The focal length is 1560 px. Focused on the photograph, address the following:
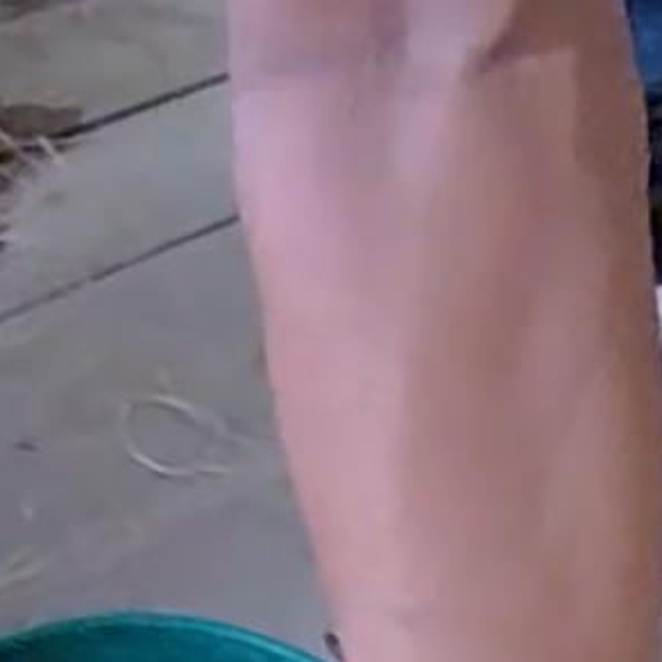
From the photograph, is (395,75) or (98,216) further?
(98,216)

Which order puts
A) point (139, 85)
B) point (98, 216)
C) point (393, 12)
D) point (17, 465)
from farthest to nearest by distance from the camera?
1. point (139, 85)
2. point (98, 216)
3. point (17, 465)
4. point (393, 12)

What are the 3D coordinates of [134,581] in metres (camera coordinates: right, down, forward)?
(-0.154, 0.198, 1.225)

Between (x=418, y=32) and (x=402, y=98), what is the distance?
0.044 ft

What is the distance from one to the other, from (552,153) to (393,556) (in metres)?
0.089

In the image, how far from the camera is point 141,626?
772 mm

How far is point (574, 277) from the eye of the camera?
12.87 inches

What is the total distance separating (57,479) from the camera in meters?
1.285

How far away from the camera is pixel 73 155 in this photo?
1577mm

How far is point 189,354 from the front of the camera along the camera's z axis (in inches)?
54.65

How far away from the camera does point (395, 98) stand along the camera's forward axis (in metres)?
0.323

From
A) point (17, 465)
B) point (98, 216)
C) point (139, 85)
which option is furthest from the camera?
point (139, 85)

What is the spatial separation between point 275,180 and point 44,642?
18.32 inches

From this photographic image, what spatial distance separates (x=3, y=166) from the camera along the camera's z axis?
1.602m

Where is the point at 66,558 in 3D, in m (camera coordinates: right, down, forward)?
(-0.206, 0.179, 1.213)

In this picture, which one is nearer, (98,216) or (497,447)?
(497,447)

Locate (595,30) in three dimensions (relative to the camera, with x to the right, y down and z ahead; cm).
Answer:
(5.5, -6.3, 33.4)

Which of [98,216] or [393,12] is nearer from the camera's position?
[393,12]

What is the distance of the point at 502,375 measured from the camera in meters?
0.324

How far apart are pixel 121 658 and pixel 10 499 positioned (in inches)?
20.93

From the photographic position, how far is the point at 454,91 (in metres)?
0.323

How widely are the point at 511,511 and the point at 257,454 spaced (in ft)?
3.327

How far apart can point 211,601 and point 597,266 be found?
940 millimetres
